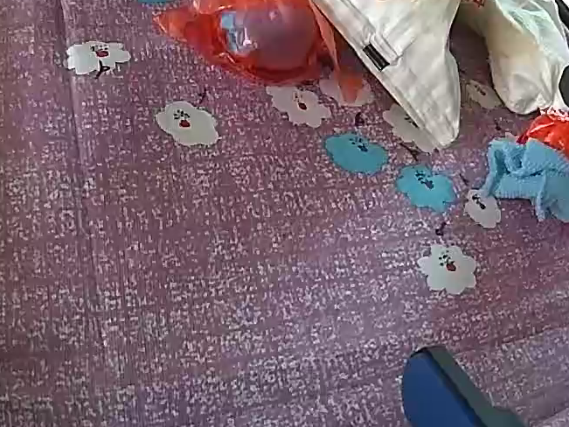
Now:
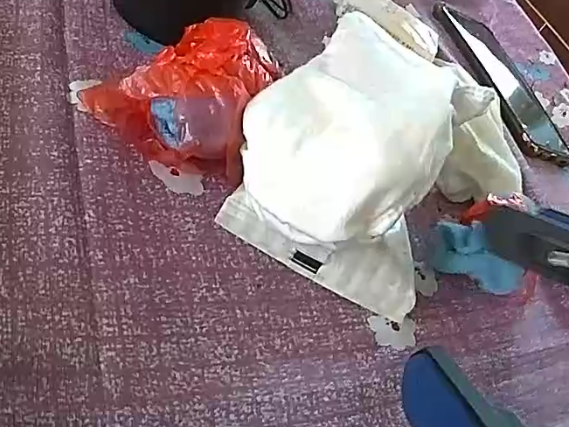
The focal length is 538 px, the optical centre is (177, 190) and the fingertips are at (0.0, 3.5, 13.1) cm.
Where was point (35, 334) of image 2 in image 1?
[30, 316]
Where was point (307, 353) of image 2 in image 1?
[343, 307]
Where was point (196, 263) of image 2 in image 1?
[209, 219]
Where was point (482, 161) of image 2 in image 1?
[545, 65]
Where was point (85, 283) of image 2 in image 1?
[84, 255]
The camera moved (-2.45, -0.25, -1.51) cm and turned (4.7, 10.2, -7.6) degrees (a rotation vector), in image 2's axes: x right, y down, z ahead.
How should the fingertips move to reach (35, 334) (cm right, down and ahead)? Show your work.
Match in image 1: (30, 316)
Lens distortion: small
Without the rotation = (30, 316) rotated by (-4.7, -10.2, 7.6) degrees = (-104, 345)
Disparity in x = -104 - 35 = -139 px
Pixels from centre = -104 - 177 = -281 px
Depth = (focal length * move right - pixels from centre * move ahead) / disparity = (538 * (-2.45) - (-281) * (-1.51)) / (-139) = (-1318.1 - 424.31) / (-139) = -1742.41 / (-139) = 12.5 cm
Right of the camera: about -3.5 cm
Down from the camera: about 3.5 cm
Offset = (right, down, depth) - fingertips = (-3.5, 3.5, 12.5) - (0.0, 3.5, 13.1) = (-3.5, 0.0, -0.6) cm
Would the fingertips close on that exact spot? maybe
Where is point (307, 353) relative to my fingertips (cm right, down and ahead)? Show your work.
Match in image 1: (343, 307)
Lens distortion: small
Without the rotation = (343, 307) rotated by (-4.7, -10.2, 7.6) degrees = (226, 364)
Disparity in x = 226 - 307 = -81 px
Pixels from centre = 226 - 177 = 49 px
Depth = (focal length * move right - pixels from centre * move ahead) / disparity = (538 * (-2.45) - 49 * (-1.51)) / (-81) = (-1318.1 - (-73.99)) / (-81) = -1244.11 / (-81) = 15.4 cm
Right of the camera: about 3.9 cm
Down from the camera: about 4.9 cm
Offset = (right, down, depth) - fingertips = (3.9, 4.9, 15.4) - (0.0, 3.5, 13.1) = (3.9, 1.4, 2.3) cm
Would the fingertips close on that exact spot? no
